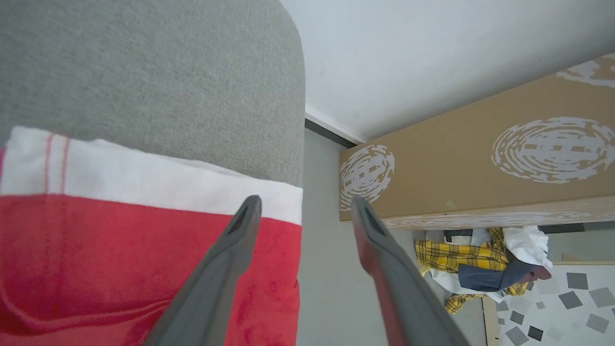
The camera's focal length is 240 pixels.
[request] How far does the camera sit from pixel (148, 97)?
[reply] Approx. 15.1 cm
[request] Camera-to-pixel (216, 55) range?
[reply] Approx. 19.9 cm
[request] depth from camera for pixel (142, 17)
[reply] Approx. 16.2 cm
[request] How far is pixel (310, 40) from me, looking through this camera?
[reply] Approx. 47.0 cm
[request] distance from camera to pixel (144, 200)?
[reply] Approx. 10.4 cm
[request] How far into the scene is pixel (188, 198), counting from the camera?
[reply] Approx. 11.9 cm
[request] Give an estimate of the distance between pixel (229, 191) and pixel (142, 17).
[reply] Approx. 14.1 cm
